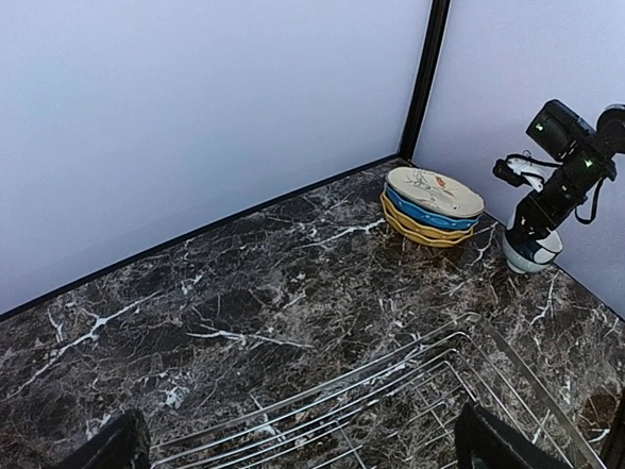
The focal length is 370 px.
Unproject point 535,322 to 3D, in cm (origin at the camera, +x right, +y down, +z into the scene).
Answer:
(37.9, 14.7, 52.9)

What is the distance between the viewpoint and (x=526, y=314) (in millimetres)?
540

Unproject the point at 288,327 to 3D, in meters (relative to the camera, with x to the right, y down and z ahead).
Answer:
(-0.032, 0.126, 0.487)

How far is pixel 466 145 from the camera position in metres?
0.81

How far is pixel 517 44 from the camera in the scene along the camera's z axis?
0.60m

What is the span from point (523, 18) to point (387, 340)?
26.45 inches

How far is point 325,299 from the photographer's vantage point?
0.53 meters

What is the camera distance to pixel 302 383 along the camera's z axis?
0.42m

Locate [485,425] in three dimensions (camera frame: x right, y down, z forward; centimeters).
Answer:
(4.5, 4.9, 7.8)

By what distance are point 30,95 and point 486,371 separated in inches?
27.64

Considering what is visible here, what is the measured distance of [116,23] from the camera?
35.1 cm

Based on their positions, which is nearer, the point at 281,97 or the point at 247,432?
the point at 247,432

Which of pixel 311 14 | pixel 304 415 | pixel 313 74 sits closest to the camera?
pixel 304 415

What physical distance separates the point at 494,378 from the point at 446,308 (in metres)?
0.13

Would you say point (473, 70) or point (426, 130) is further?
point (426, 130)

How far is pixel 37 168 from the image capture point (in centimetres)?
38.1

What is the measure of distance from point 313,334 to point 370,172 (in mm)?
450

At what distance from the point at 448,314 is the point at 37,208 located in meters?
0.63

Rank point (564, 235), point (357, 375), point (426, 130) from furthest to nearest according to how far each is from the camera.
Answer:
point (426, 130) > point (564, 235) > point (357, 375)

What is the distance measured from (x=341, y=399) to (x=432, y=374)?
0.13m

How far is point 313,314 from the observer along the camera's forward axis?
1.663 feet

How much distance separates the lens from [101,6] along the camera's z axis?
325mm

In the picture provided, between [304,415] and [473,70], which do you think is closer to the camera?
[304,415]
